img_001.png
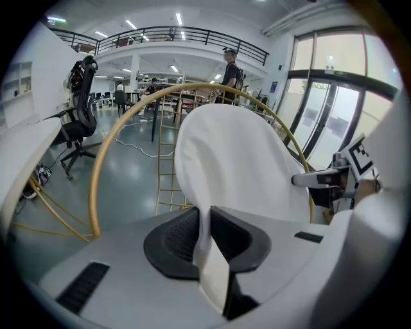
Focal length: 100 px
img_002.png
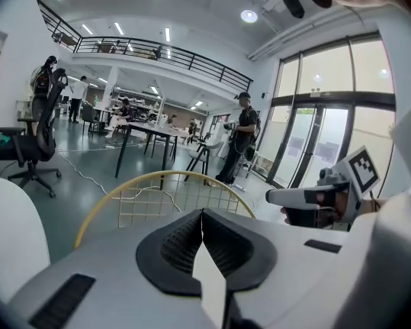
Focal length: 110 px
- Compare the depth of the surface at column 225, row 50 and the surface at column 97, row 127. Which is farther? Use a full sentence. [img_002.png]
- Seen from the camera, of the surface at column 225, row 50 and the surface at column 97, row 127 the further one is the surface at column 225, row 50.
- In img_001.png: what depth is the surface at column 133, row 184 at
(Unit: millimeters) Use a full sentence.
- The camera sees the surface at column 133, row 184 at a depth of 686 mm.
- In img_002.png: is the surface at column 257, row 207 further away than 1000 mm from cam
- yes
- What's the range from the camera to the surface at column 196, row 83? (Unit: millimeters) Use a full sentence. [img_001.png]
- The range from the camera to the surface at column 196, row 83 is 202 mm.
